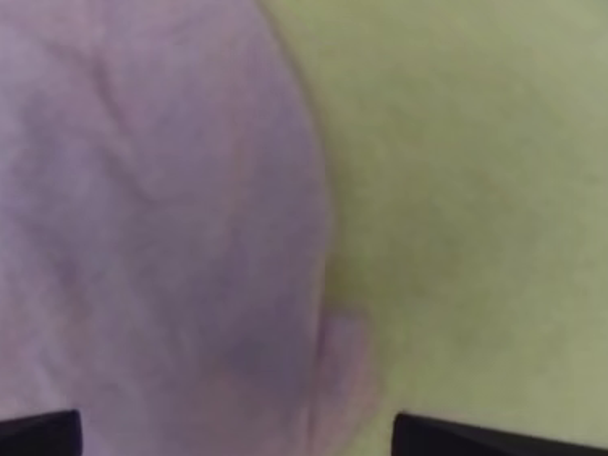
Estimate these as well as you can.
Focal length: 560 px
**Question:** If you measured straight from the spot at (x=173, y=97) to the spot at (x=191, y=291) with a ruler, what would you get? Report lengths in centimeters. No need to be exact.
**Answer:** 6 cm

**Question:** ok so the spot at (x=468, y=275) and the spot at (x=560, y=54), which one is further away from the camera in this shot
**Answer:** the spot at (x=560, y=54)

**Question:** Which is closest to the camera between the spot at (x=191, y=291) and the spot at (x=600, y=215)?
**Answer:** the spot at (x=191, y=291)

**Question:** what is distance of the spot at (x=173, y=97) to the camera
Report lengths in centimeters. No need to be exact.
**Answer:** 17 cm

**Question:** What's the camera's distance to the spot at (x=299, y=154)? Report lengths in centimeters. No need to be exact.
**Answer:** 17 cm

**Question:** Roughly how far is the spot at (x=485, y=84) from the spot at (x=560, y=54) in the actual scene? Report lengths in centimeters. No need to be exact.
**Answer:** 4 cm

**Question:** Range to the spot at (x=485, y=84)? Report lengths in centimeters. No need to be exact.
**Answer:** 19 cm

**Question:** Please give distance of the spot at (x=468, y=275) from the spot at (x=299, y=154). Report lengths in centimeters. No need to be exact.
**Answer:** 7 cm

